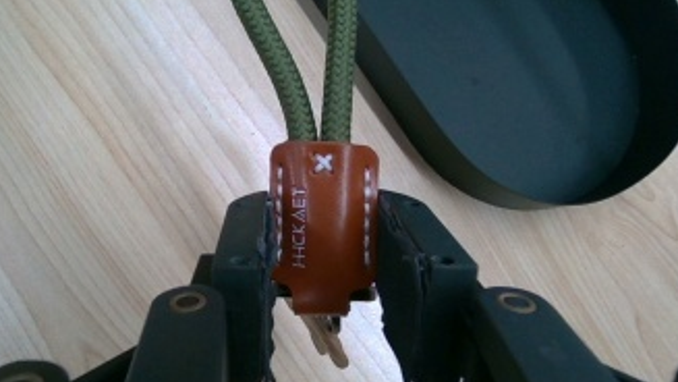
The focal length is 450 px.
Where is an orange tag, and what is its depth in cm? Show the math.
Position in the image: (324, 171)
Edge pixels: (321, 314), (325, 142)
Size in the image = sqrt((325 - 321)**2 + (314 - 142)**2) = 172 px
Physical size ~ 3.5 cm
Distance from the camera = focal length * physical size / size in the image = 450 * 3.5 / 172 = 9.2 cm
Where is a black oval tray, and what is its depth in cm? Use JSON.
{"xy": [525, 59], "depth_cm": 24.7}
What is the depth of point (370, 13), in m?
0.238
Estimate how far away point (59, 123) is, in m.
0.208
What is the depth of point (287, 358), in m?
0.210
